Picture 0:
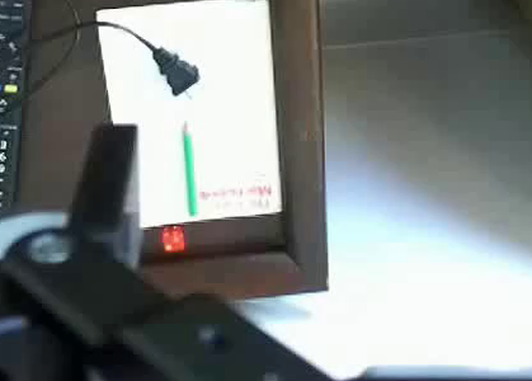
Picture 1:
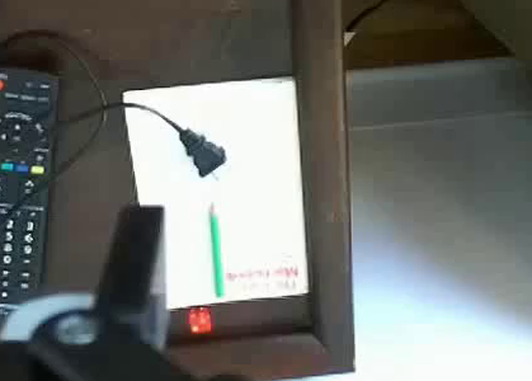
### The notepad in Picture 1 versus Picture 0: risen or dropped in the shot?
dropped

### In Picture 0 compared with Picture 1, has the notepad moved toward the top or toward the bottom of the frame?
toward the top

